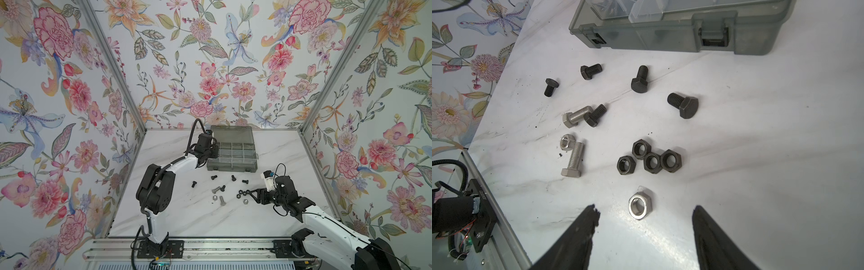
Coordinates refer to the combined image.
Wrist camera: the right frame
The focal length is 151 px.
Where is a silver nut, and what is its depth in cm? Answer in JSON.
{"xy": [640, 208], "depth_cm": 17.3}
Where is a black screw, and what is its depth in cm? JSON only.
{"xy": [595, 115], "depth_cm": 23.0}
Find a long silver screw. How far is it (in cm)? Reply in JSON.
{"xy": [573, 160], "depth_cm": 22.6}
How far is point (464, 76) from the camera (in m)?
0.51
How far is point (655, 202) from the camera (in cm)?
16.8
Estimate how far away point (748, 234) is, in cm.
12.6
